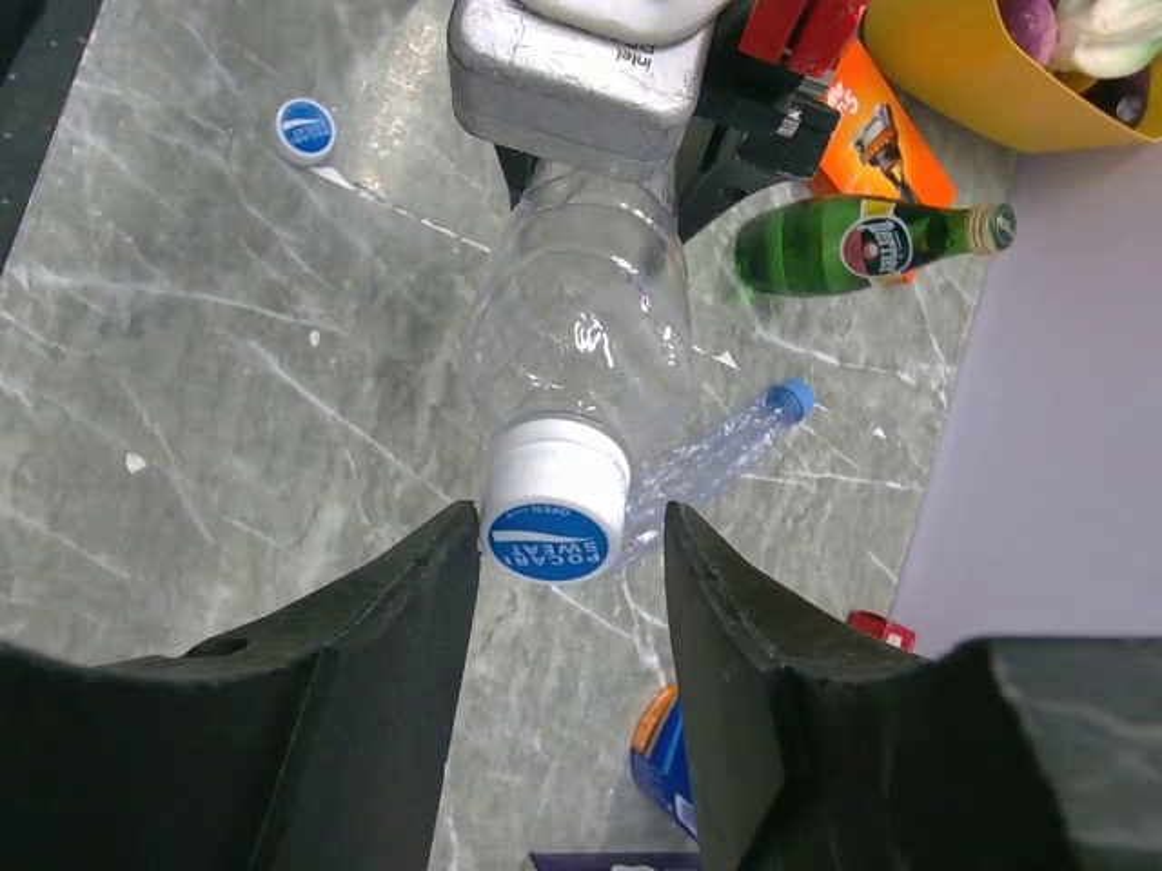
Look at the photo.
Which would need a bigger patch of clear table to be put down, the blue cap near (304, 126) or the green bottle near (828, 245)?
the green bottle
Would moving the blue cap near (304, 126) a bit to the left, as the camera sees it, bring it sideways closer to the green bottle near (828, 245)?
no
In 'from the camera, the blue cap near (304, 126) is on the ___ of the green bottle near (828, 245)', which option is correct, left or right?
left
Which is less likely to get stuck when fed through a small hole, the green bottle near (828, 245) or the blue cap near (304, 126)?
the blue cap
